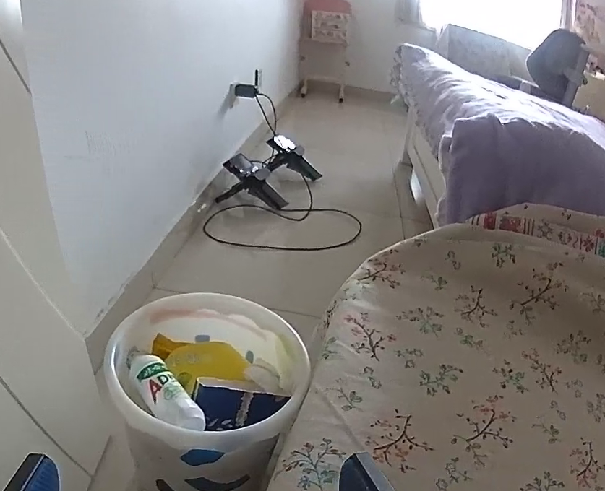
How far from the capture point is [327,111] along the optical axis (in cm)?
279.2

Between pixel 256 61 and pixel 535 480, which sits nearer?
pixel 535 480

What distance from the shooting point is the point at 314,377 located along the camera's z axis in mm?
388

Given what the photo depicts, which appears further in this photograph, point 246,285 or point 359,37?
point 359,37

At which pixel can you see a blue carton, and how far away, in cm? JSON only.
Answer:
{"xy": [237, 409], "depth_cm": 39.1}

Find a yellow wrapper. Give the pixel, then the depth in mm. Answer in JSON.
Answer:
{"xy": [207, 361], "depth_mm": 433}

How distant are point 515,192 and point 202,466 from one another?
469mm

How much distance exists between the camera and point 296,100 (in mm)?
2998

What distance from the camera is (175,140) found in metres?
1.063

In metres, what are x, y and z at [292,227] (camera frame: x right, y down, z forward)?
(-0.029, -0.056, 1.347)

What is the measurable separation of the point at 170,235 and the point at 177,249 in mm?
58

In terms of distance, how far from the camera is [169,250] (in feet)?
3.592

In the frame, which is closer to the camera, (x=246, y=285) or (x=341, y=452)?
(x=341, y=452)

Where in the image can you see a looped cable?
(309, 198)

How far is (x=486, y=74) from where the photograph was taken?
262.6 centimetres

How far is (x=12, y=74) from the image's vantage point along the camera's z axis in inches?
12.82

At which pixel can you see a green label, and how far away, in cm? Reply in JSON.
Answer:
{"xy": [164, 393], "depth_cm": 35.7}

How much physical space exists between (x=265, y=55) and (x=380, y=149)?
715 mm

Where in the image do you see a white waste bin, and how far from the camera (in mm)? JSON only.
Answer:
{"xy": [143, 425], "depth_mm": 321}

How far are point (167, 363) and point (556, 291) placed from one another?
0.457 m

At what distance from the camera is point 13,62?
32.3cm

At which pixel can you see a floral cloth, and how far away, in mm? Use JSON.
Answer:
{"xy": [541, 404], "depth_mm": 387}

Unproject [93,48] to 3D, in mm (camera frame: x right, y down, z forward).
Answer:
(-326, -358, 649)
